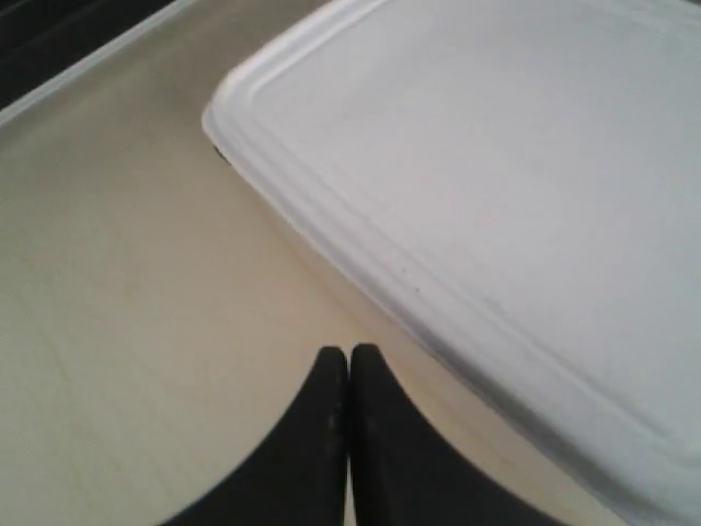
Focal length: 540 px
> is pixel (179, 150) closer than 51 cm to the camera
Yes
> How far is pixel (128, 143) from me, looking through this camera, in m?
Around 0.275 m
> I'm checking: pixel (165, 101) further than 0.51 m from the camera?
No
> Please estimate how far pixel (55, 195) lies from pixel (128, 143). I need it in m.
Around 0.043 m
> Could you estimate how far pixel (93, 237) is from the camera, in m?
Around 0.241 m
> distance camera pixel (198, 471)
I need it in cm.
Around 17.5 cm
